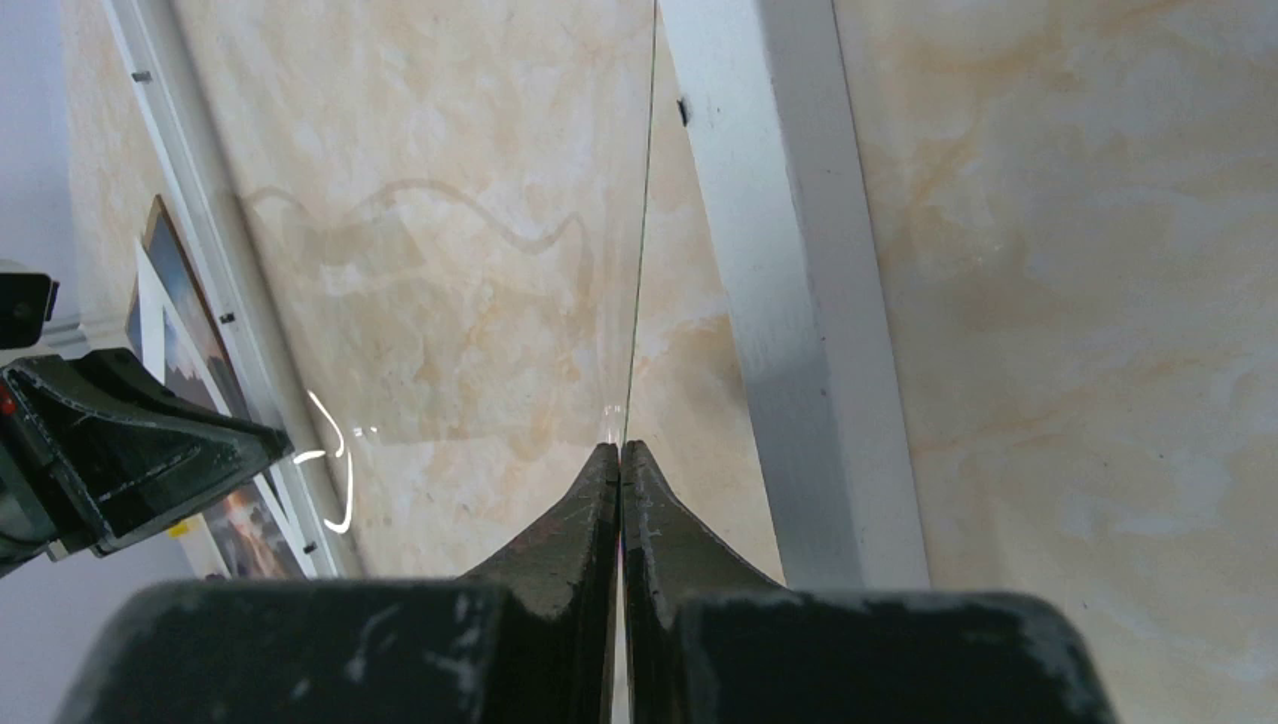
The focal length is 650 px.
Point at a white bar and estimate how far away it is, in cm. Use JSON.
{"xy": [752, 46], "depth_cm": 10.7}
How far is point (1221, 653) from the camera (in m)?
0.104
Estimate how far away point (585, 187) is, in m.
0.169
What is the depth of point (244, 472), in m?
0.320
